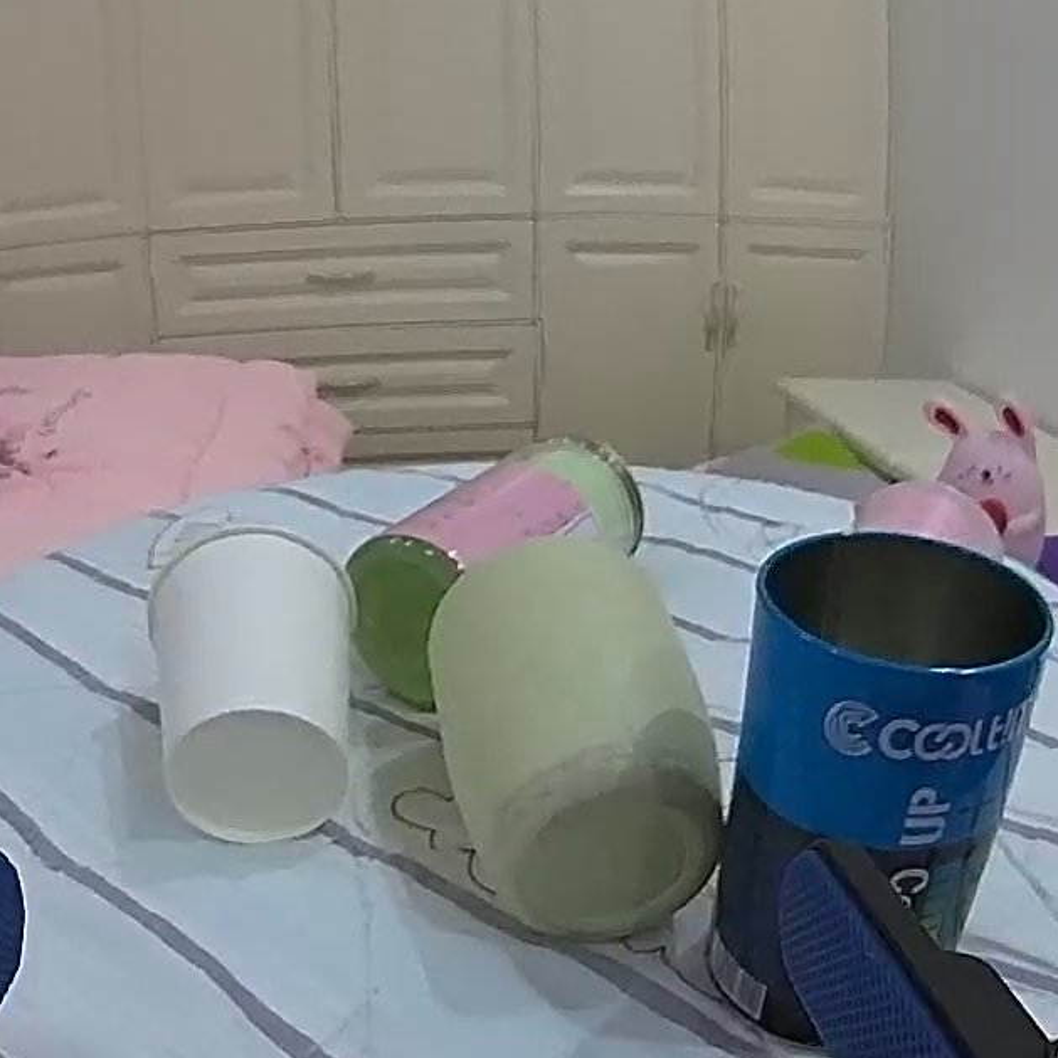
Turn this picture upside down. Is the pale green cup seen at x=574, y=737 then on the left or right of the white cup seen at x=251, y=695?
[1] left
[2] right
1
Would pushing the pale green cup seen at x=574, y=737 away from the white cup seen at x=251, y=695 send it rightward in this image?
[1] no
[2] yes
2
